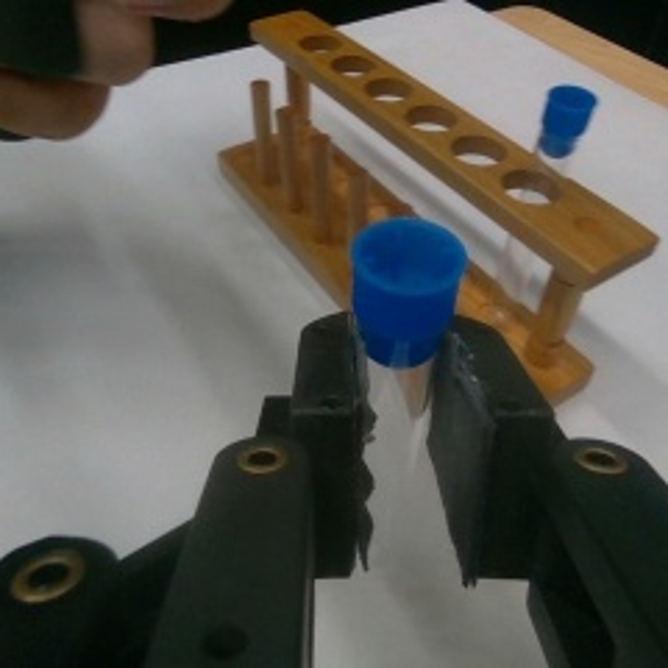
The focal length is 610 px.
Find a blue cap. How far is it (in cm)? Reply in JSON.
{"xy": [407, 254], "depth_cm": 7.5}
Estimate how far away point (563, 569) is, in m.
0.071
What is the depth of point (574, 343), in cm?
28.8
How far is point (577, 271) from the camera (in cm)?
20.1
